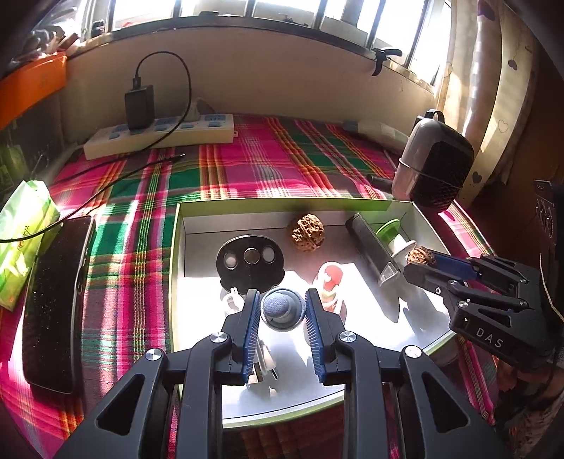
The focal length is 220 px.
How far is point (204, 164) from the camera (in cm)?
24.5
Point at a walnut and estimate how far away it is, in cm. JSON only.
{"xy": [306, 228], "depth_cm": 16.8}
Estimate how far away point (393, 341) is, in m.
0.142
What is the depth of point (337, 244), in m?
0.197
